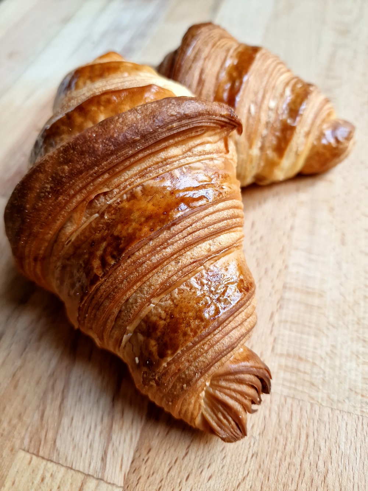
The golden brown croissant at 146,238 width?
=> 73 millimetres
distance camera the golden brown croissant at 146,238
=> 201 millimetres
